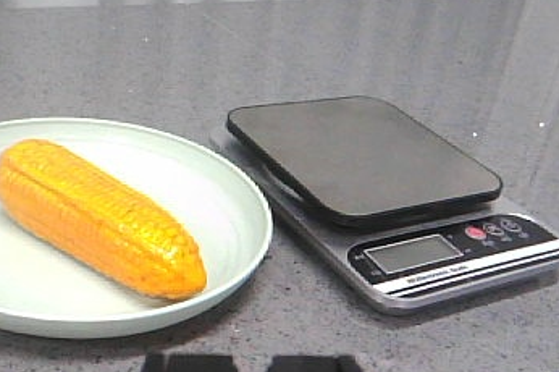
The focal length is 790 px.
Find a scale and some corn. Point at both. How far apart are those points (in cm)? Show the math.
Scale: at (458, 241), depth ≈ 44.2 cm
Corn: at (55, 193), depth ≈ 38.8 cm
Gap across the image ≈ 21.2 cm
Depth gap = 44.2 − 38.8 = 5.4 cm
Distance = √(gap across the image² + depth gap²) = √(21.2² + 5.4²) = 21.9 cm
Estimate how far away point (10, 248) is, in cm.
40.3
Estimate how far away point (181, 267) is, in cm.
36.7
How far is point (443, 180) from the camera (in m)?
0.475
